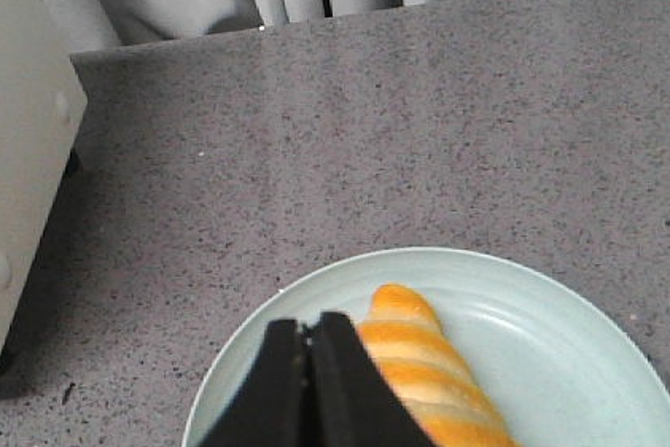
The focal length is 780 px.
How far do the fingertips need to slide left or right to match up with the golden-orange bread near (419,363)? Give it in m. Reply in plain English.
0.043 m to the right or so.
How far must the end effector move forward until its tips are level with the golden-orange bread near (419,363)? Give it in m. Reply in plain English.
0.167 m or so.
